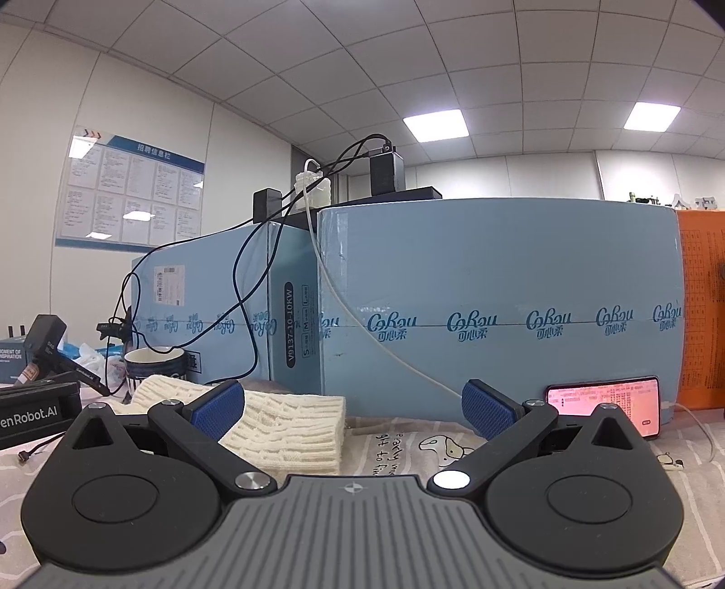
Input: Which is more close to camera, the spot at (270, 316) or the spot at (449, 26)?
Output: the spot at (270, 316)
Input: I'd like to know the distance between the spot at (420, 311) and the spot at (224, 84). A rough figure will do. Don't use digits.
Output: two thousand seven hundred seventy-one millimetres
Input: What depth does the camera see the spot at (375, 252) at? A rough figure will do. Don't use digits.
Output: three hundred seventy millimetres
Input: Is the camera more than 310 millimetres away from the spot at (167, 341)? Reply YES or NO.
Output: YES
